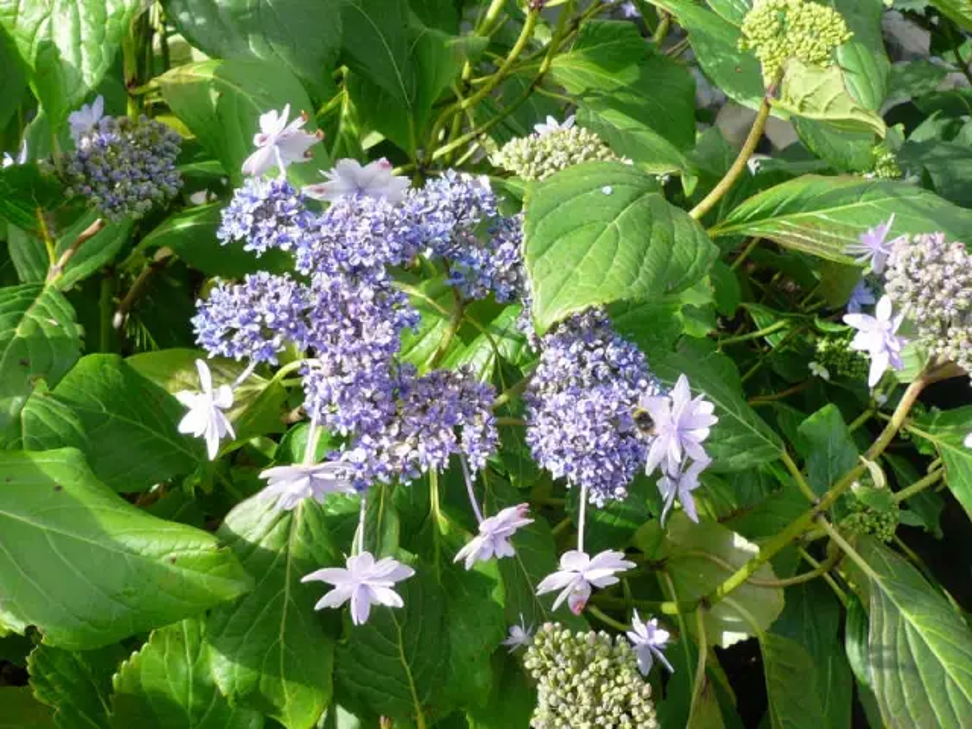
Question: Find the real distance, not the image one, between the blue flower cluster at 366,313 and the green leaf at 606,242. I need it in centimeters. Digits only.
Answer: 9.4

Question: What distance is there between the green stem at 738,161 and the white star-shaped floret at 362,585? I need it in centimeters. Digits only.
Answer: 23.1

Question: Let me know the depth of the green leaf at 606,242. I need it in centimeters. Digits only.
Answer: 61.4

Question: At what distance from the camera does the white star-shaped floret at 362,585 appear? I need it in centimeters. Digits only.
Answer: 62.3

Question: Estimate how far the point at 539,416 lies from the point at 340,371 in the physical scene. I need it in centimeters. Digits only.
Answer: 7.3

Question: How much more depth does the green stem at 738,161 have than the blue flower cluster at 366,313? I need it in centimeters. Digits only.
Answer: 10.7

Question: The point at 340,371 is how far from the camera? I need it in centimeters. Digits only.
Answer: 58.6

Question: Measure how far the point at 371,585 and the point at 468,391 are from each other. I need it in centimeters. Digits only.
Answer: 8.2

